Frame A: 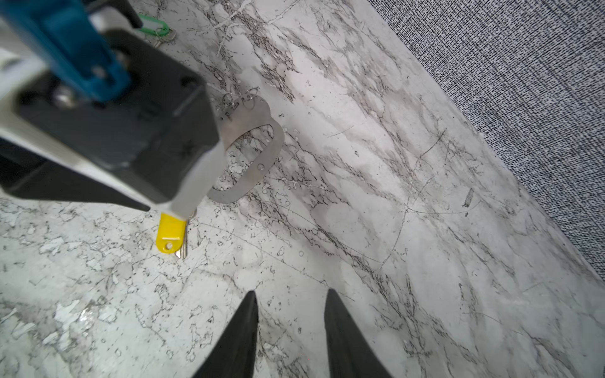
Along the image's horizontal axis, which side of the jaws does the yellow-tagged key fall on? left
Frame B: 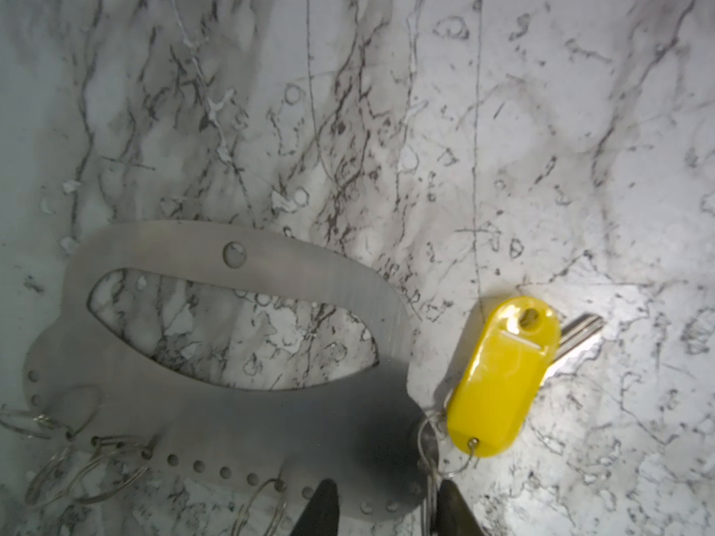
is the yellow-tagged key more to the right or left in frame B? right
